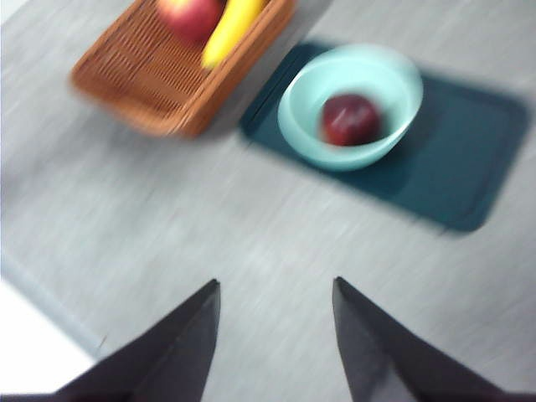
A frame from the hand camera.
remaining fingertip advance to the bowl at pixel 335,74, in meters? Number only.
0.302
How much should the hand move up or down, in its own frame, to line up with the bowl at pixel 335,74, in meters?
up 0.052
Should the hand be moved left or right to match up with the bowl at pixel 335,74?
right
